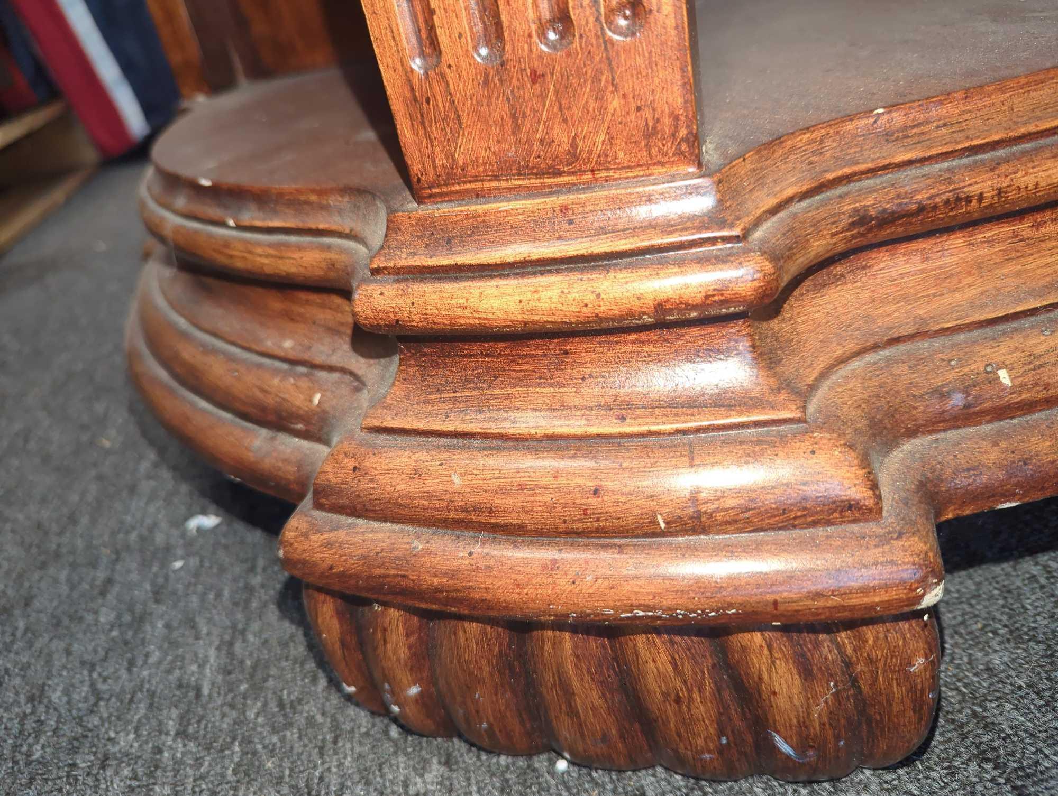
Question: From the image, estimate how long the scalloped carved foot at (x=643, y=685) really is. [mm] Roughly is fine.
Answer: 130 mm.

